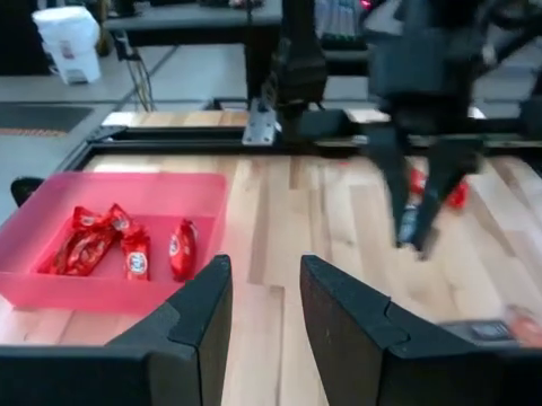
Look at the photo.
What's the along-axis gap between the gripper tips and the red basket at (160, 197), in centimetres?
38.6 centimetres
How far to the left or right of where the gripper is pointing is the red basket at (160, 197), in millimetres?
113 millimetres left
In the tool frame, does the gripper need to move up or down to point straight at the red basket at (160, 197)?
down
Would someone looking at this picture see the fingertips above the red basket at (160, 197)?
no
